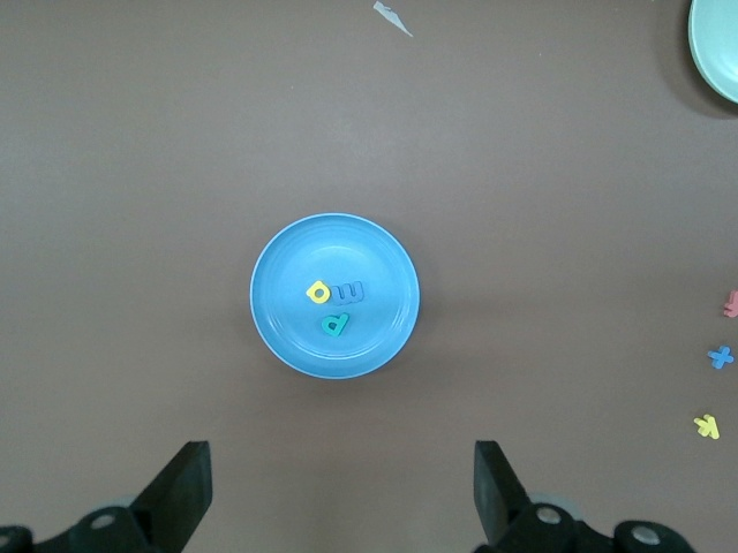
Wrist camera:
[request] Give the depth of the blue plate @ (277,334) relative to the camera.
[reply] 53.5 centimetres.
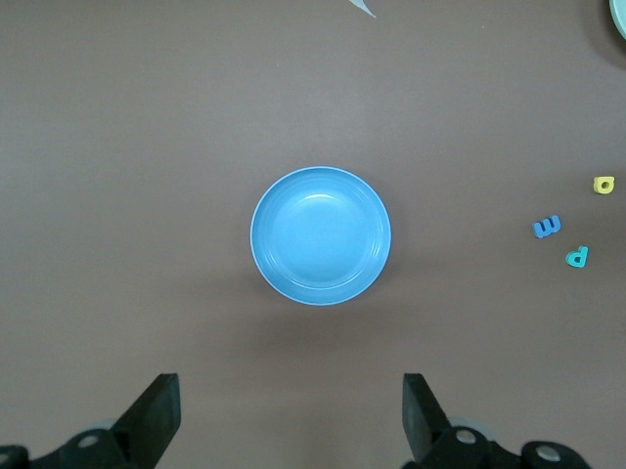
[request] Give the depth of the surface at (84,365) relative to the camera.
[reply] 58.3 centimetres.
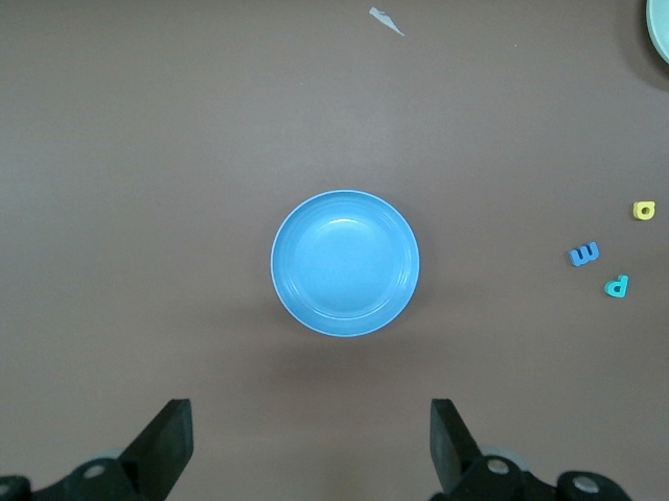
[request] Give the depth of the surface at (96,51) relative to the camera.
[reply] 52.5 centimetres.
